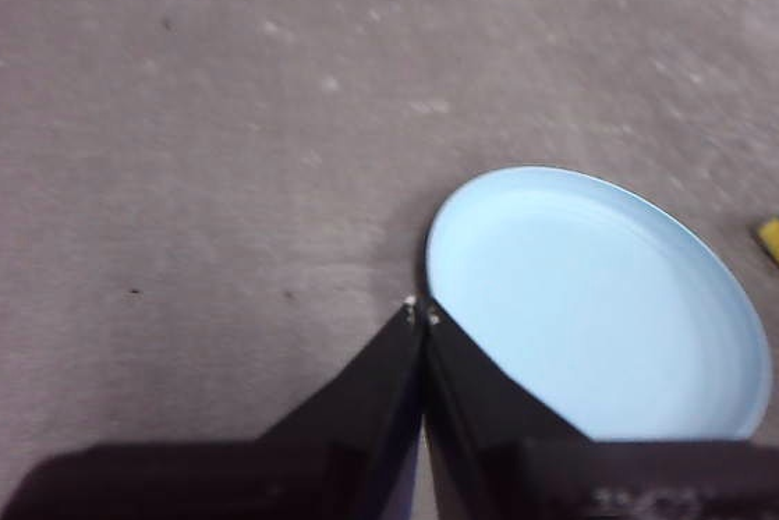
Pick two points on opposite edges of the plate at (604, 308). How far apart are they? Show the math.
Actual size ≈ 20.5 cm
Edges: (455, 194), (757, 423)
Size in the image = √((757 − 455)² + (423 − 194)²) = 379 px
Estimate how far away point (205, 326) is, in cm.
30.7
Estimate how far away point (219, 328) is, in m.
0.308
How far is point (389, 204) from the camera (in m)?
0.402
